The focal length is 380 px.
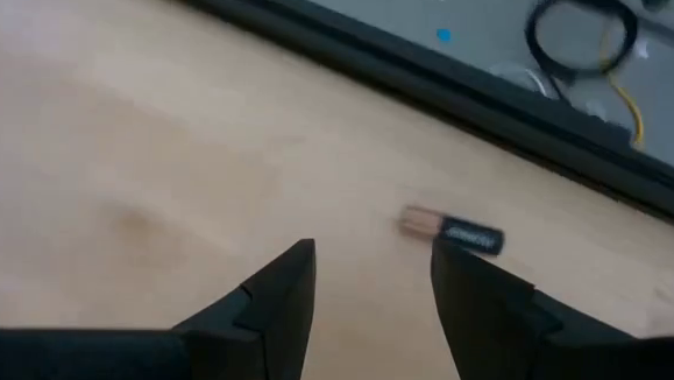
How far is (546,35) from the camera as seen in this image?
23.1 cm

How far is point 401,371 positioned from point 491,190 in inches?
4.02

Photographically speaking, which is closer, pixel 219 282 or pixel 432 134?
pixel 219 282

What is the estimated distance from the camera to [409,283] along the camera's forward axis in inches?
7.33

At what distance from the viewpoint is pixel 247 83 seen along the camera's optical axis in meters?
0.21

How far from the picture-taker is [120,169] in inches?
7.76

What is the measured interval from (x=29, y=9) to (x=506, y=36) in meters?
0.28

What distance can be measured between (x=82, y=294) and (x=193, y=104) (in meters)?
0.11

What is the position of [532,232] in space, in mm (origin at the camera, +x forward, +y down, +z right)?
(195, 22, 102)

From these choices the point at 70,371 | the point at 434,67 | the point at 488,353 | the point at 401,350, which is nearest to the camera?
the point at 70,371

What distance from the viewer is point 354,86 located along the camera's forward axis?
0.21 m

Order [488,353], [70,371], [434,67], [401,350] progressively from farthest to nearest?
[434,67], [401,350], [488,353], [70,371]

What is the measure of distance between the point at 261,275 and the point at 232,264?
113 millimetres

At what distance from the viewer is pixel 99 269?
0.18 metres

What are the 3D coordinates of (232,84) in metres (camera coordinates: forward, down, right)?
(0.213, -0.059, -0.059)

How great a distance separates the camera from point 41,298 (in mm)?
179

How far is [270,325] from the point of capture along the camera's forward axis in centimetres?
6.1

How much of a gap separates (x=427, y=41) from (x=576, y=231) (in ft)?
0.44

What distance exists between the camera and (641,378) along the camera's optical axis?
0.134ft

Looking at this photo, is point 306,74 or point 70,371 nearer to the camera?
point 70,371

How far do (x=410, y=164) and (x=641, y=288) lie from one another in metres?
0.13

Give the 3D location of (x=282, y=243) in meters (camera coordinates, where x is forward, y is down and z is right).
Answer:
(0.190, 0.026, -0.027)

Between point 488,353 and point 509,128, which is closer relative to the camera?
point 488,353
